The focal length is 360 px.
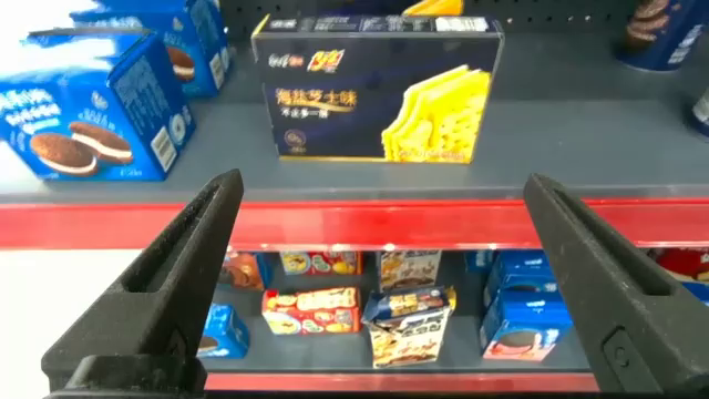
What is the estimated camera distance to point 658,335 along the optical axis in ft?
0.23

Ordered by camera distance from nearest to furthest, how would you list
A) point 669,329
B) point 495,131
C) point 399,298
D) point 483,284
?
point 669,329, point 495,131, point 399,298, point 483,284

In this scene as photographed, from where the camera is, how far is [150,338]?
69 millimetres

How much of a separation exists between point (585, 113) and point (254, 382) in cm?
59.5

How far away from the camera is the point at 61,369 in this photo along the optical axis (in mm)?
62

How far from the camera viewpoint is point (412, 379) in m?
0.59

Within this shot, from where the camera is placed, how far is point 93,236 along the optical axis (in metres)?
0.31

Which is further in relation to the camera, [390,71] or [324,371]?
[324,371]

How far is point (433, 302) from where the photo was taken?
0.51 metres

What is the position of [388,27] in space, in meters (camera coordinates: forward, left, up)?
(0.242, -0.024, 0.119)

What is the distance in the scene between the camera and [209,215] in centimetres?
10.3

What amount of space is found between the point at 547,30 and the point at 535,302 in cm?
38.0

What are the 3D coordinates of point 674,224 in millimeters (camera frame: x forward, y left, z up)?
(286, -255, -15)

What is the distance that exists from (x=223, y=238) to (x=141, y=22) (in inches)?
12.74

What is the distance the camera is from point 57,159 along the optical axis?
29.5cm

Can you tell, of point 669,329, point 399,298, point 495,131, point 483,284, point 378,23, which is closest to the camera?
point 669,329

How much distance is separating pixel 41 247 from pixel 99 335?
0.33 meters

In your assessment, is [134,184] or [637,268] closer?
[637,268]

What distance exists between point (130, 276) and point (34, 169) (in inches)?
12.43

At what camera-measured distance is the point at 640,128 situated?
0.34 m

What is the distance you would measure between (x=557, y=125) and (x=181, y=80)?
1.239 ft

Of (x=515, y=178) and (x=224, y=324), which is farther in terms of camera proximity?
(x=224, y=324)

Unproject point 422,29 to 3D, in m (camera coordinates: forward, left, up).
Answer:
(0.237, -0.046, 0.115)
